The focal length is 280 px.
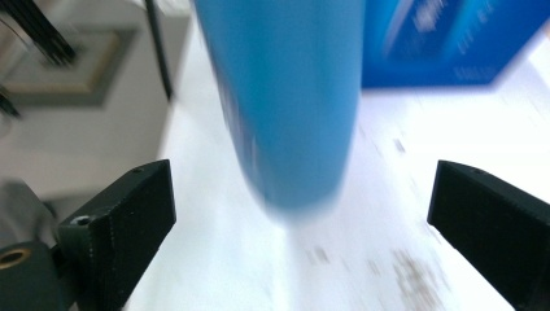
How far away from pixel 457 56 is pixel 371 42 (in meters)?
0.10

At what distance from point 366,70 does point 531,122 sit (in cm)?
18.9

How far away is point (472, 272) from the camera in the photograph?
22.8 cm

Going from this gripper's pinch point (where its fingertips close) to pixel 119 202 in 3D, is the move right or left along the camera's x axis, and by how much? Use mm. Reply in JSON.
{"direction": "left", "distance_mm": 47}

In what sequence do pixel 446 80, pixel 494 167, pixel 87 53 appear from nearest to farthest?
pixel 494 167, pixel 446 80, pixel 87 53

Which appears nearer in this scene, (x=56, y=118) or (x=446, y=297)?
(x=446, y=297)

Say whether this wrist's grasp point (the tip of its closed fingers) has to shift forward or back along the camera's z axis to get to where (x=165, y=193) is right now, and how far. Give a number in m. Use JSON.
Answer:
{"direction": "back", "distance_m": 0.021}

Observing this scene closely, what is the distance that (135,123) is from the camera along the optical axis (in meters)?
1.17

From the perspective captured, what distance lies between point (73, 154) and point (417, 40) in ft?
4.12

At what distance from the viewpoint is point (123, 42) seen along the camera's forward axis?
1.47 m

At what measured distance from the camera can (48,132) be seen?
1167 mm

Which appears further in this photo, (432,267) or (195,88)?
(195,88)

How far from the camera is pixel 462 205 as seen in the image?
0.08m

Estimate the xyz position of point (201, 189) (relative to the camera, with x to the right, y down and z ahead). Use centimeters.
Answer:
(-7.2, 3.3, 28.0)

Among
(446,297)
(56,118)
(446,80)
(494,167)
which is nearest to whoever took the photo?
(446,297)

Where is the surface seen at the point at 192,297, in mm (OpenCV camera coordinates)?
(-66, 115, 229)

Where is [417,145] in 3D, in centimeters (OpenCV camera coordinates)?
(15.1, -1.1, 29.6)

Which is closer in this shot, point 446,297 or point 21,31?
point 446,297

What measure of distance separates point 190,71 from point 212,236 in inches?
8.89

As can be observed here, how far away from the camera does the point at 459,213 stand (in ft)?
0.28

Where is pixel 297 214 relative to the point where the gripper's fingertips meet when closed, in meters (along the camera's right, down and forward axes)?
(0.013, 0.046, 0.149)

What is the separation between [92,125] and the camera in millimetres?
1179

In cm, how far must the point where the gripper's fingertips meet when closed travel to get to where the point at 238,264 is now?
15.9

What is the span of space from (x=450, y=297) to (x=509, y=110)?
228 millimetres

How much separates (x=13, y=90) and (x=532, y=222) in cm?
179.4

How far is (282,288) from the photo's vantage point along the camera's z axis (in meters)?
0.23

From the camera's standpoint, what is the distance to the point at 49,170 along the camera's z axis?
1.07m
